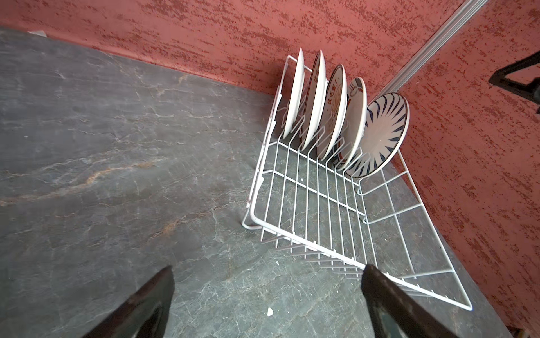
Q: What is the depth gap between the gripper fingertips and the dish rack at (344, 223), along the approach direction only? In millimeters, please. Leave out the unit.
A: 241
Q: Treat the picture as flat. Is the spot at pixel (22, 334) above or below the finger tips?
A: below
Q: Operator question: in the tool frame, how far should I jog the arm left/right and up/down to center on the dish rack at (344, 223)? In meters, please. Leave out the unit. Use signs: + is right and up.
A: [0.162, -0.185]
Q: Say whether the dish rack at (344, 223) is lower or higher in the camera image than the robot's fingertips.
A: higher
